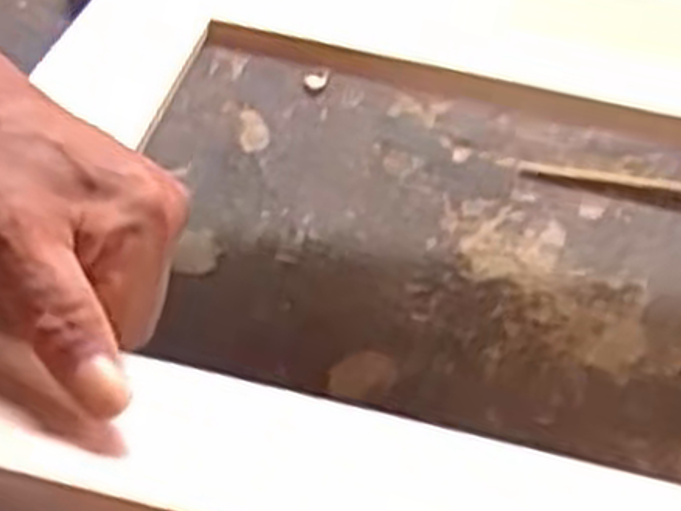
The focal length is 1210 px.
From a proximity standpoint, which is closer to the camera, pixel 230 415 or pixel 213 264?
pixel 230 415

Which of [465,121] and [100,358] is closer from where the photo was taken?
[100,358]

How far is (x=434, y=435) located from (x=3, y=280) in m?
0.143

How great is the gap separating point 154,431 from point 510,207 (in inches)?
15.18

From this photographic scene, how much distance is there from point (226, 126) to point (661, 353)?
0.921 ft

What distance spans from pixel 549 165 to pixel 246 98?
0.185 m

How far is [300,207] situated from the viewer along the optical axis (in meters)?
0.705

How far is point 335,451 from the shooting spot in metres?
0.372

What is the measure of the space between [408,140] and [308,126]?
2.38 inches

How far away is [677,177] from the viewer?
717 mm

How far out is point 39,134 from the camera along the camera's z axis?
1.256ft

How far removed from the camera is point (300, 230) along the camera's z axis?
27.45 inches

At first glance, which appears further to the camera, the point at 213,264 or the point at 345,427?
the point at 213,264

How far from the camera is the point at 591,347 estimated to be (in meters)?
0.677

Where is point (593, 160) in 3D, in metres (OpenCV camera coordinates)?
(0.147, -0.056, 0.720)

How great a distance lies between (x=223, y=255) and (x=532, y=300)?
0.175m

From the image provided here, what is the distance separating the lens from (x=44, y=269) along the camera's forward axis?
14.06 inches

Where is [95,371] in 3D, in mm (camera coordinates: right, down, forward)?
(-72, 34, 353)

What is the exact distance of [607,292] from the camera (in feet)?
2.265

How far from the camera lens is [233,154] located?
720 millimetres

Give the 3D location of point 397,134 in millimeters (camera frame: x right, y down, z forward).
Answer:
(34, -73, 729)
